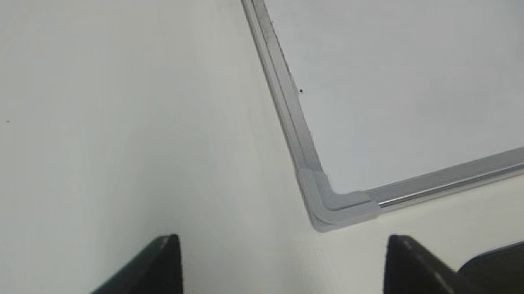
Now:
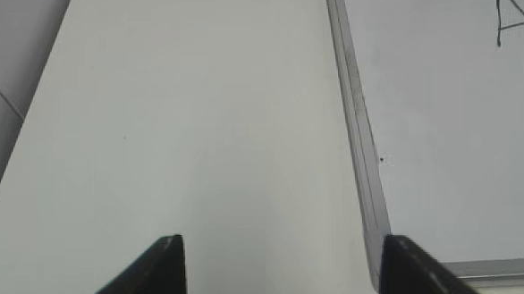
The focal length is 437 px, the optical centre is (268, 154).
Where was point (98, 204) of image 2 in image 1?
[1, 203]
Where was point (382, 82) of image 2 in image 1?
[288, 1]
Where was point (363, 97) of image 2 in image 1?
[271, 22]
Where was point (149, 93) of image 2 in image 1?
[30, 62]
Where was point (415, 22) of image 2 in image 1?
out of view
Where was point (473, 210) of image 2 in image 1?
[398, 124]
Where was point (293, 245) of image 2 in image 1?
[225, 200]
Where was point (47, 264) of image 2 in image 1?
out of view
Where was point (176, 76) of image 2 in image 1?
[57, 35]
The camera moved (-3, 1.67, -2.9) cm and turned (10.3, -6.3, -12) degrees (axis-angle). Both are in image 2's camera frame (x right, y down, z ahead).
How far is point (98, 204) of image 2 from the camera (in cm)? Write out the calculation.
Same point in image 1: (1, 203)
Lens distortion: small
Corrected for the turn = (1, 203) rotated by (-10.3, 6.3, 12) degrees = (45, 228)
Parallax in x = 45 - 98 = -53 px
Pixels from centre = 45 - 268 = -223 px
Depth = (focal length * move right - pixels from centre * move ahead) / parallax = (437 * (-3) - (-223) * (-2.9)) / (-53) = (-1311 - 646.7) / (-53) = -1957.7 / (-53) = 36.9 cm
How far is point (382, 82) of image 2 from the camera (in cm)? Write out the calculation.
Same point in image 1: (288, 1)
Lens distortion: small
Corrected for the turn = (288, 1) rotated by (-10.3, 6.3, 12) degrees = (357, 95)
Parallax in x = 357 - 382 = -25 px
Pixels from centre = 357 - 268 = 89 px
Depth = (focal length * move right - pixels from centre * move ahead) / parallax = (437 * (-3) - 89 * (-2.9)) / (-25) = (-1311 - (-258.1)) / (-25) = -1052.9 / (-25) = 42.1 cm
